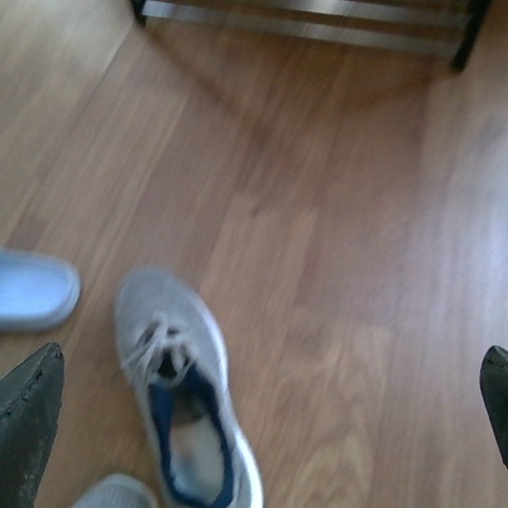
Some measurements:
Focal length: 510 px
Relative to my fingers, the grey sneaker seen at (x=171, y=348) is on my left.
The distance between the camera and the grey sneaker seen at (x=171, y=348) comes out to 43 centimetres.
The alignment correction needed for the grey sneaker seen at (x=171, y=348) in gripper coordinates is 6 centimetres to the left and 22 centimetres down.
